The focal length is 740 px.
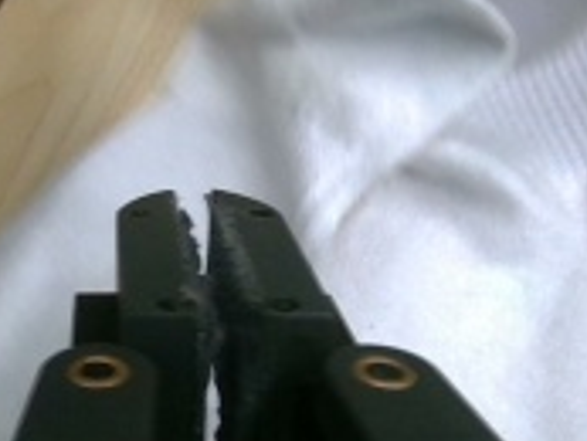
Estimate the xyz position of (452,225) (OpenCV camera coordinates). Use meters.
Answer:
(0.035, 0.001, 0.182)

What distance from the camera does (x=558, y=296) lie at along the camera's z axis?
17.8cm

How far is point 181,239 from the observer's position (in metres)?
0.098

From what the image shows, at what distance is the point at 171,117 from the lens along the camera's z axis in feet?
0.601

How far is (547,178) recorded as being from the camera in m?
0.191

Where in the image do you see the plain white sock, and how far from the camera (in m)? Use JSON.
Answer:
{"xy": [500, 245], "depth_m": 0.181}

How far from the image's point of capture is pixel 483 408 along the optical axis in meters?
0.164

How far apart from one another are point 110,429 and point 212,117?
0.129m

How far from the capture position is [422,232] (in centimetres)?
18.0

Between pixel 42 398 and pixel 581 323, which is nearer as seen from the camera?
pixel 42 398

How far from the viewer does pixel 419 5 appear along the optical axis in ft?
0.615

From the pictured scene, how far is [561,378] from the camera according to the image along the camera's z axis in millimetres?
170

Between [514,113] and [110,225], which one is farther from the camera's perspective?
[514,113]

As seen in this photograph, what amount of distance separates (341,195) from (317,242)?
0.012m

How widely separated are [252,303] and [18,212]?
10.4cm

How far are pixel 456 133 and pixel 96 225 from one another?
89mm

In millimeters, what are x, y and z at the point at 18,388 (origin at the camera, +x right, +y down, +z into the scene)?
(-58, 36, 150)
